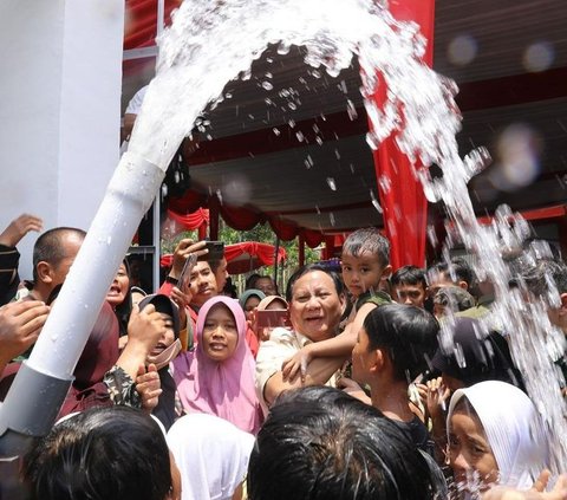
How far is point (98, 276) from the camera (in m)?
1.072
